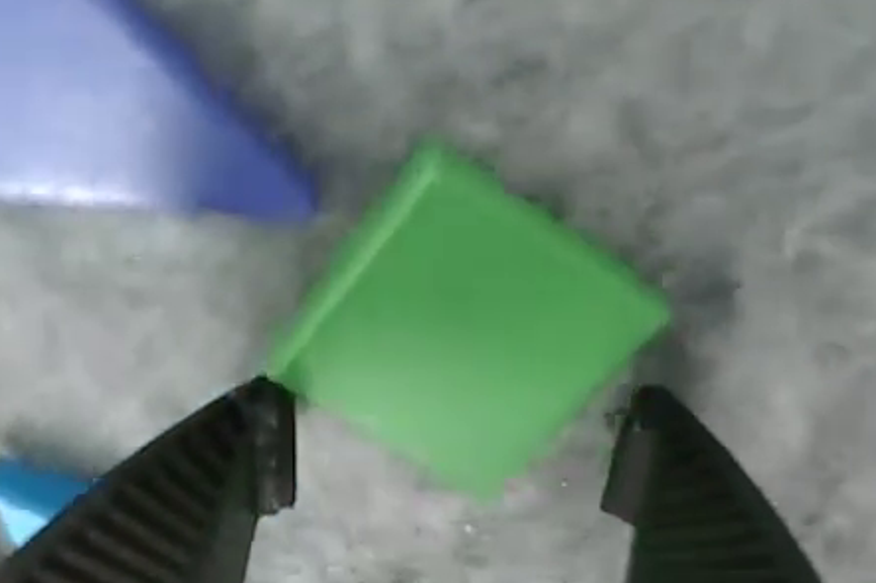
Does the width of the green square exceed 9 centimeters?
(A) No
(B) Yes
A
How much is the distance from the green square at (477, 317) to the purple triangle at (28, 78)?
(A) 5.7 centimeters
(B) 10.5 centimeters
A
